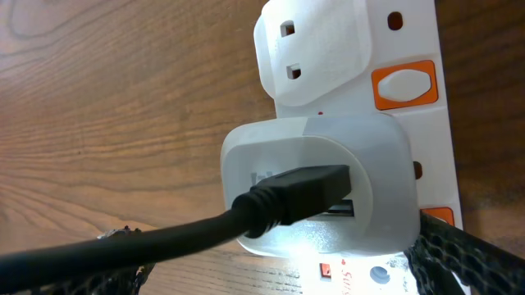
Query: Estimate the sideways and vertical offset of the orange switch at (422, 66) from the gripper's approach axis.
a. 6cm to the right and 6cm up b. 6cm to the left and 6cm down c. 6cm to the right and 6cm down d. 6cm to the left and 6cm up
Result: a
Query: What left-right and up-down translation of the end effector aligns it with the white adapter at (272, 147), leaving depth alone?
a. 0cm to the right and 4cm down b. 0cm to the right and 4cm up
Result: b
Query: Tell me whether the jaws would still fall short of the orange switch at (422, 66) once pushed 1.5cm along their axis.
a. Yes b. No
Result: a
